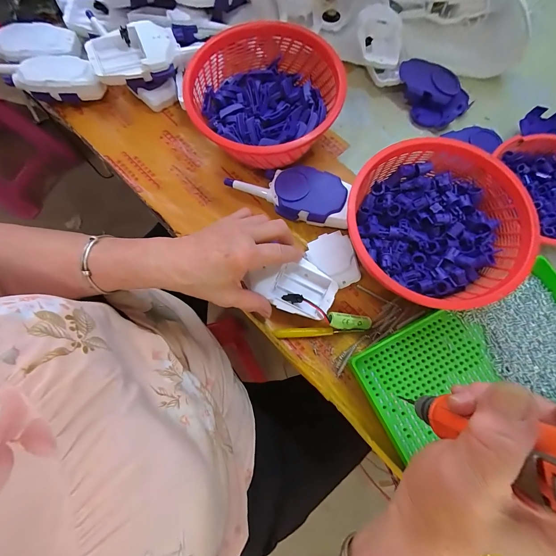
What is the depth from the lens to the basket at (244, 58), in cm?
35.2
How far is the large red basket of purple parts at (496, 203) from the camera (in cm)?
31.2
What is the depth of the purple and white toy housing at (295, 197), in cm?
35.1
